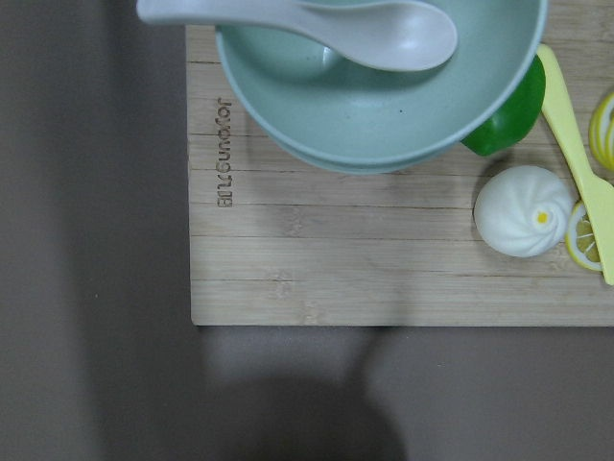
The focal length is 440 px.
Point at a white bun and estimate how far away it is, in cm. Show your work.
Pixel: (523, 217)
Edges: (511, 256), (533, 165)
Size in the image = sqrt((533 - 511)**2 + (256 - 165)**2) = 94 px
Physical size ~ 5.9 cm
Distance from the camera = focal length * physical size / size in the image = 440 * 5.9 / 94 = 27.6 cm
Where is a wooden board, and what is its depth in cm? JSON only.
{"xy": [384, 270], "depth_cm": 30.9}
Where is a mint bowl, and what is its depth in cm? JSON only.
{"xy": [384, 107], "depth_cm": 23.4}
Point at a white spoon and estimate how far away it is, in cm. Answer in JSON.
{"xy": [317, 19], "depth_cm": 20.6}
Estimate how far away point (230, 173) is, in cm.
29.4
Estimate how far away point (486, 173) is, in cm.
30.2
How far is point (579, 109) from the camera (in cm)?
29.8
